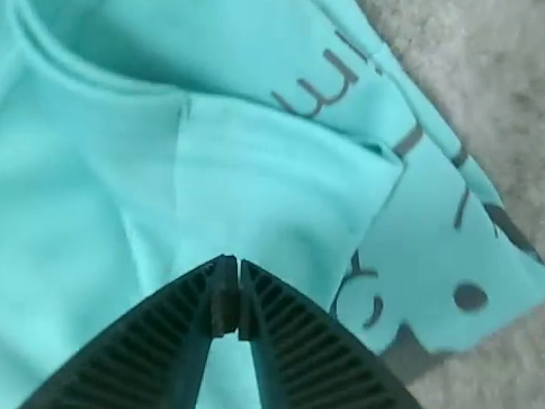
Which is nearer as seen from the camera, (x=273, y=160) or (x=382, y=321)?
(x=273, y=160)

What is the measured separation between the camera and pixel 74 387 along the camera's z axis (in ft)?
0.278

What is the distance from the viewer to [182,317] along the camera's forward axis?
4.17 inches

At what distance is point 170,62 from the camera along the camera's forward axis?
12.9 cm

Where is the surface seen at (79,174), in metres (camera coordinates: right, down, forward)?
(-0.053, -0.008, 0.139)

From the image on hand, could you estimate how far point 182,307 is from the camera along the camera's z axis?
10.9 centimetres

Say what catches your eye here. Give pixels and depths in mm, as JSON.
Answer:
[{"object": "crumpled teal shirt", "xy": [101, 177], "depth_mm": 138}]

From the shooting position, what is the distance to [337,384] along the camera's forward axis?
8.9 cm

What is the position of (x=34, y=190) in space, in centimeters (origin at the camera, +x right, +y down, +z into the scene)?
(-6.5, -0.4, 13.8)

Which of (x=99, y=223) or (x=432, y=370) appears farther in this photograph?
(x=432, y=370)

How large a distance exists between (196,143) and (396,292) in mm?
75

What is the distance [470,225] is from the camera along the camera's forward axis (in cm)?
14.7

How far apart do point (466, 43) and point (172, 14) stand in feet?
0.269

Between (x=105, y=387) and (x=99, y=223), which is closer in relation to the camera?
(x=105, y=387)

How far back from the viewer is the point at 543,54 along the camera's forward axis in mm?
146

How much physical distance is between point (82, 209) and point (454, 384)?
138 mm

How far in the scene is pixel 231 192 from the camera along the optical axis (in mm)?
141

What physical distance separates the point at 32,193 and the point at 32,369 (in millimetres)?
51
